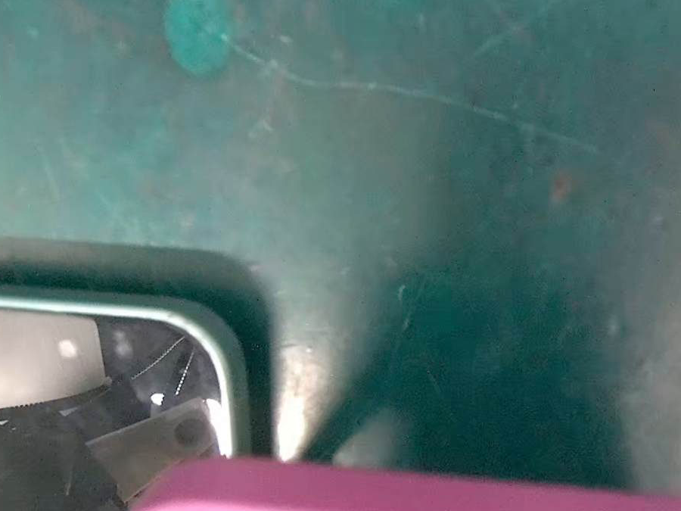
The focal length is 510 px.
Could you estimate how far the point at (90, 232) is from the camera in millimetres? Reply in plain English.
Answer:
The camera is separated from the point at (90, 232) by 107 mm.
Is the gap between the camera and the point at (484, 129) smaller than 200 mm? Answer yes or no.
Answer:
Yes.
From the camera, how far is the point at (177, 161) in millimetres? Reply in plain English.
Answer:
From the lens, the point at (177, 161) is about 99 mm away.
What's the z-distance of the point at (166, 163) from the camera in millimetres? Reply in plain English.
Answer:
The camera depth at the point at (166, 163) is 100 mm.
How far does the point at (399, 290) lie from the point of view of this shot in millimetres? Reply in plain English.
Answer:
The distance between the lens and the point at (399, 290) is 92 mm.
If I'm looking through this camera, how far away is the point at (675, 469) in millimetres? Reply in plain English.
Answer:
The camera sees the point at (675, 469) at a depth of 82 mm.
